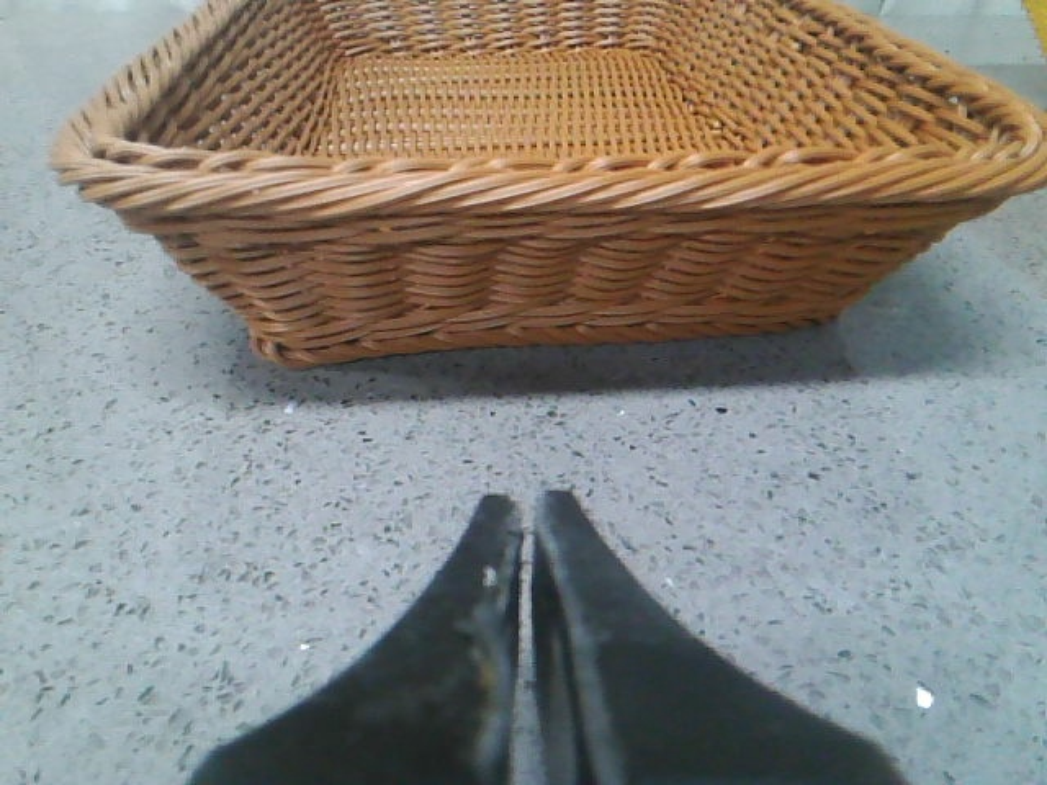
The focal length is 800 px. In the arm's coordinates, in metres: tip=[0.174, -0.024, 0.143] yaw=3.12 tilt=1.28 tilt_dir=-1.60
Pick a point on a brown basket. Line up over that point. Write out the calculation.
Brown basket: pixel (542, 246)
Going straight down, the gripper lands at: (509, 740)
Offset right in the picture ~ 0.005 m
Offset up in the picture ~ 0.095 m
Picture right, in the arm's axes = (cos(yaw), sin(yaw)) = (cos(3.12), sin(3.12)) = (-1.000, 0.022)
Picture up, in the arm's axes = (-sin(yaw), cos(yaw)) = (-0.022, -1.000)
Move = offset right * picture right + offset up * picture up = 0.005 * (-1.000, 0.022) + 0.095 * (-0.022, -1.000) = (-0.007, -0.095) m
Goal = tip + move = (0.174, -0.024) + (-0.007, -0.095) = (0.167, -0.119) m
Distance to move = sqrt((-0.007)**2 + (-0.095)**2) = 0.095 m
Lined up to begin with (within 0.02 m)? 0.095 >= 0.02, so no
